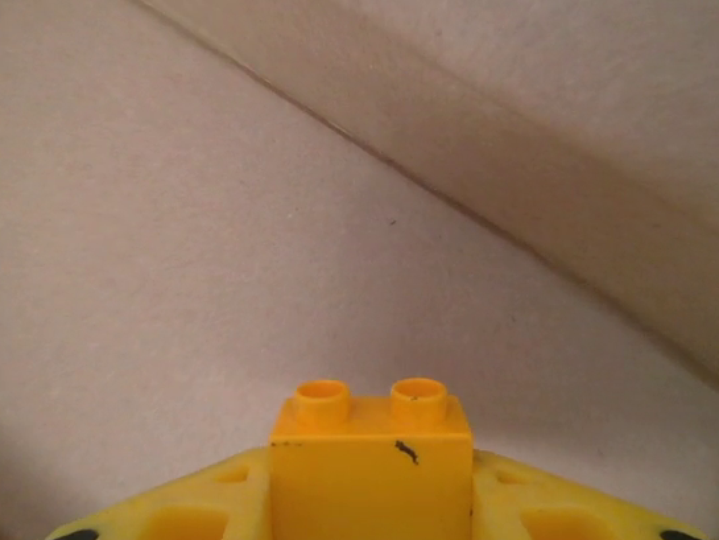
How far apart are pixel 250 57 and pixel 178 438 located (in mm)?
107

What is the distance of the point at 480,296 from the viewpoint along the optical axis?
13.1 centimetres

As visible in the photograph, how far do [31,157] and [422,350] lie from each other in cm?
13.5

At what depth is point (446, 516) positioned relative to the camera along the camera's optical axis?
7.5cm

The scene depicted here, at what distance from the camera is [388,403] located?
0.087 m

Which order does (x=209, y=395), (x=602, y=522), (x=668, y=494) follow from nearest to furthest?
(x=602, y=522) → (x=668, y=494) → (x=209, y=395)

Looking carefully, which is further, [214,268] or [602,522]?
[214,268]

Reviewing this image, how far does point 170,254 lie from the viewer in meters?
0.151

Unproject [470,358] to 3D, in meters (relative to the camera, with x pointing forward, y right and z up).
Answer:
(0.131, 0.028, -0.023)

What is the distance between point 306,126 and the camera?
14.5 cm

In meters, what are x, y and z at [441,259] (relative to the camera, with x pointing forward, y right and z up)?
(0.134, 0.021, 0.003)

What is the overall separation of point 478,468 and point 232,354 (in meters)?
0.084

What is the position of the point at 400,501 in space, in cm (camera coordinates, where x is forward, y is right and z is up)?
(7.6, 0.6, -3.5)

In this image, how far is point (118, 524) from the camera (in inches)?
2.59

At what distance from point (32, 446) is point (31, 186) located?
79 millimetres

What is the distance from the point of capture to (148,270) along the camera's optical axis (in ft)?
0.499

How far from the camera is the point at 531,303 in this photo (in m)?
0.129

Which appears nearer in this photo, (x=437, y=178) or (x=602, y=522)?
(x=602, y=522)

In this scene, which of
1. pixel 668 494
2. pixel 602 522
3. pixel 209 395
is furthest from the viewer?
pixel 209 395

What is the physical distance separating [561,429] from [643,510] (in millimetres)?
59

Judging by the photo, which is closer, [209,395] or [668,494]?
[668,494]

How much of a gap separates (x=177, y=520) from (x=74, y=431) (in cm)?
10.2

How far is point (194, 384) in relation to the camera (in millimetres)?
146
